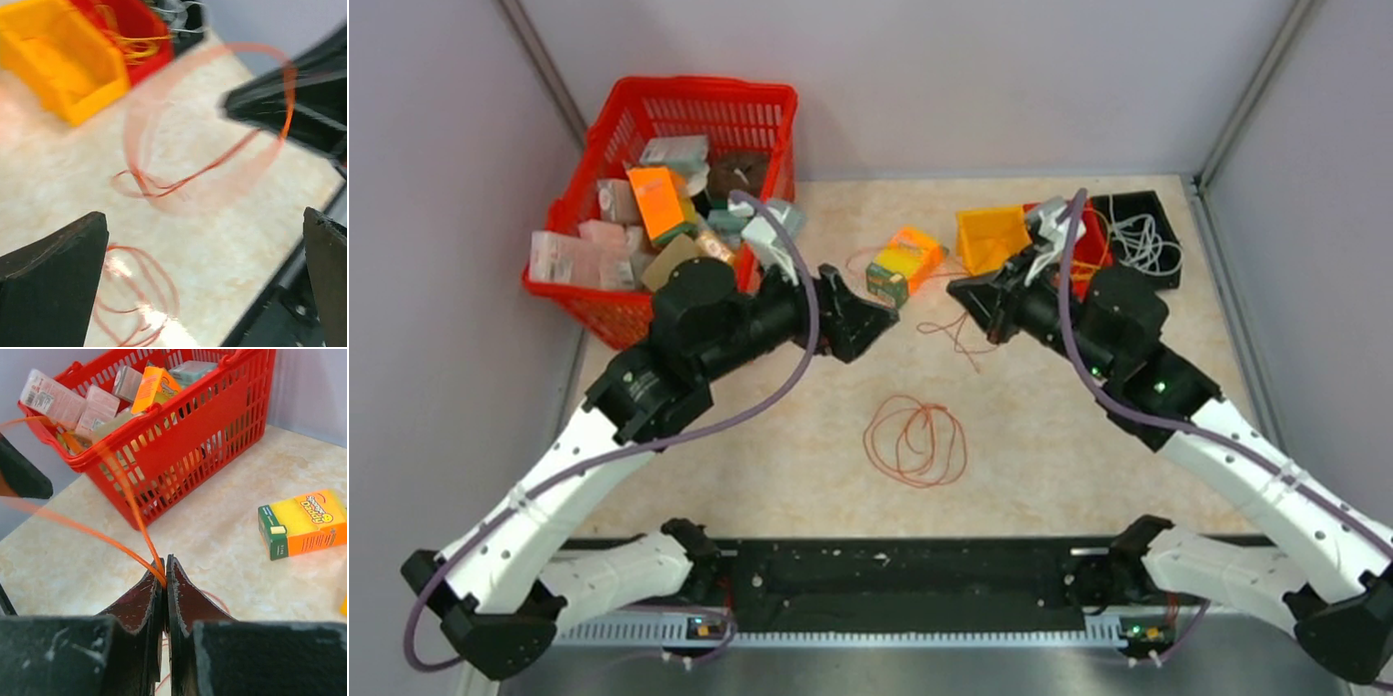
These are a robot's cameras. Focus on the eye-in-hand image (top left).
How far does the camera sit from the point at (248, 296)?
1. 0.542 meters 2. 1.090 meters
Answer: 1
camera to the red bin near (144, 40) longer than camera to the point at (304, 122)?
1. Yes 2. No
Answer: 1
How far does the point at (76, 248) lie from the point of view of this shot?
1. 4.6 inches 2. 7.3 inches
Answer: 1
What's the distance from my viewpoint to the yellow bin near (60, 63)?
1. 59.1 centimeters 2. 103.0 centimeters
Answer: 1
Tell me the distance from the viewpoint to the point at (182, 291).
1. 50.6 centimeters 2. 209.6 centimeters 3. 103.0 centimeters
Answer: 1
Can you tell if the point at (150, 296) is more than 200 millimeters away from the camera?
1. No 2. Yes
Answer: 2
